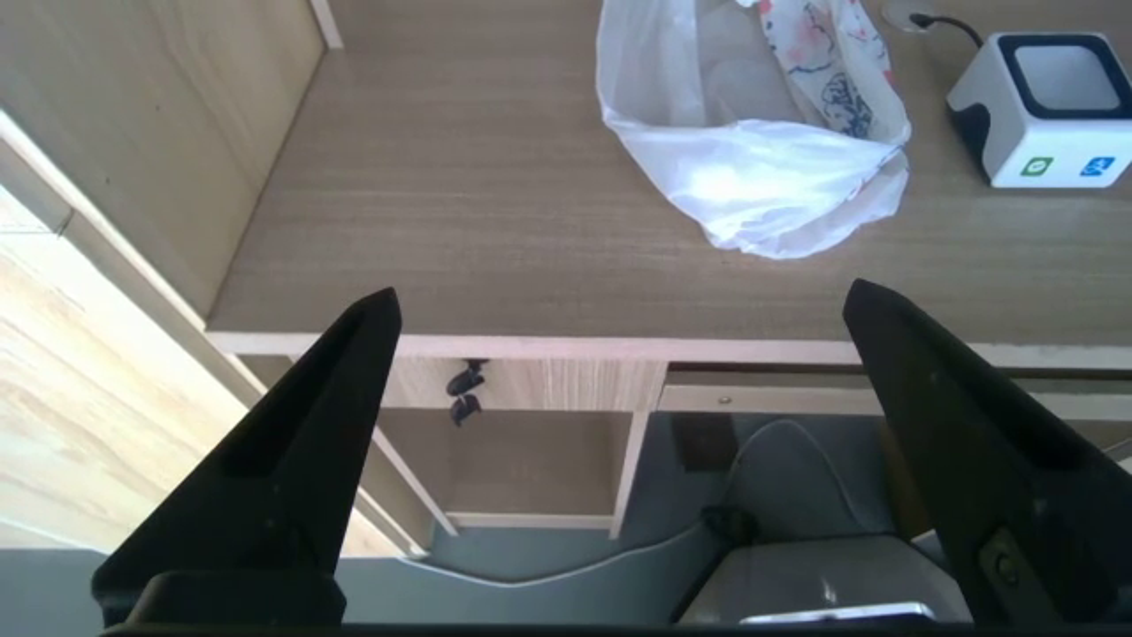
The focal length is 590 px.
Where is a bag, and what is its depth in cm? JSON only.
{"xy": [752, 107], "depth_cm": 50.1}
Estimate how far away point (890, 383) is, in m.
0.11
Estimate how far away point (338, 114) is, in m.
0.49
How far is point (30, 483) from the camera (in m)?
0.59
